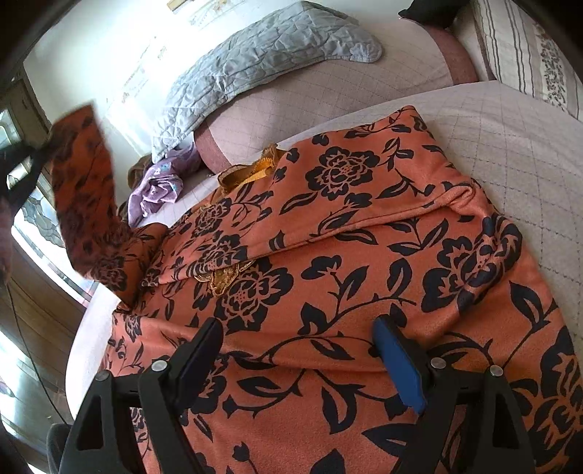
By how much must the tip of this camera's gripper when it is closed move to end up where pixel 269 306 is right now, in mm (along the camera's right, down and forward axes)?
(-21, 2, 32)

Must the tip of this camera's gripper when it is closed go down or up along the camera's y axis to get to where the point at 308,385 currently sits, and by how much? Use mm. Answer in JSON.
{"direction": "down", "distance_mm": 36}

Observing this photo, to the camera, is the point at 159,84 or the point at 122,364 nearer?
the point at 122,364

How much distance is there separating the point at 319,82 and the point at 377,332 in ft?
1.677

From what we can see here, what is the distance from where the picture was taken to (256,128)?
49.1 centimetres

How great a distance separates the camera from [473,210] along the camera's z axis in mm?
111

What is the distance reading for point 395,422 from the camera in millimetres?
77

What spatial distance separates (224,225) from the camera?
10.36 inches

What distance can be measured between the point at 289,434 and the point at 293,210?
0.571 ft

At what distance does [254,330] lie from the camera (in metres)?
0.151

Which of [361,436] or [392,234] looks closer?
[361,436]

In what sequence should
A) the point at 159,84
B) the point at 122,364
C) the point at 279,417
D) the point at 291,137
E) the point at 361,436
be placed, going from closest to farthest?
the point at 361,436 → the point at 279,417 → the point at 122,364 → the point at 291,137 → the point at 159,84

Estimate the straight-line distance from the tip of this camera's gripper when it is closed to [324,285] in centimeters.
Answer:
3.1

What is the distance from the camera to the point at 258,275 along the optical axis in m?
0.188

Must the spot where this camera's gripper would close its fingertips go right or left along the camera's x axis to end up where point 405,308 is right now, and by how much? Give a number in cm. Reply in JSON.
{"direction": "right", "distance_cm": 5.9}

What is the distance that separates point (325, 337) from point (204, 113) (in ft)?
1.898

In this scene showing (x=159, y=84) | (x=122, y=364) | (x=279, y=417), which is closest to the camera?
(x=279, y=417)

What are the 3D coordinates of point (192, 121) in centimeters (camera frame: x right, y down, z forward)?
(-26.8, -34.0, 46.0)

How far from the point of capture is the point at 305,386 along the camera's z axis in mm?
109

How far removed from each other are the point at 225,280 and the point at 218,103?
1.559ft

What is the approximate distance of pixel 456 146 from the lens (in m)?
0.169

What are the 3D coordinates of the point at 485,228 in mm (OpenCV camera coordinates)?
(115, -15, 100)

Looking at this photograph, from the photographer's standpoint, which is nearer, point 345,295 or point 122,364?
point 345,295

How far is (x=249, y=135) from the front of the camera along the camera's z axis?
19.94 inches

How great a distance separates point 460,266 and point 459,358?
0.053m

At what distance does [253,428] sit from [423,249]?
148 mm

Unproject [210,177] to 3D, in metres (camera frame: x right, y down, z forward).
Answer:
(-0.254, -0.225, 0.599)
